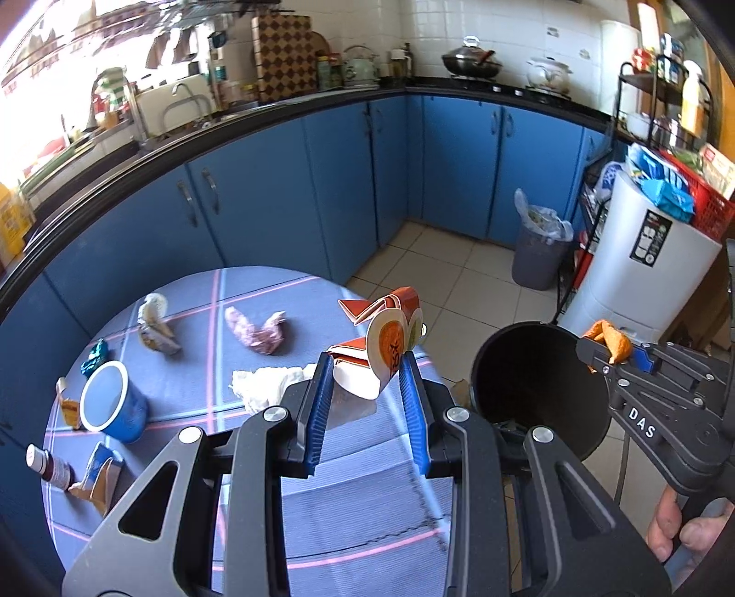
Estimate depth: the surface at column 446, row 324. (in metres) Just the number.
1.061
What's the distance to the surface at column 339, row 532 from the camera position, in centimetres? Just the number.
15.5
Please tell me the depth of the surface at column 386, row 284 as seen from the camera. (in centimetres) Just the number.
124.1
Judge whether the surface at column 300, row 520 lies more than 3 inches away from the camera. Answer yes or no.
Yes
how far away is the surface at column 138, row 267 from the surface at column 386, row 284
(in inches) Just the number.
38.4
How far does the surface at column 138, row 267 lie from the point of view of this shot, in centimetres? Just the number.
43.6
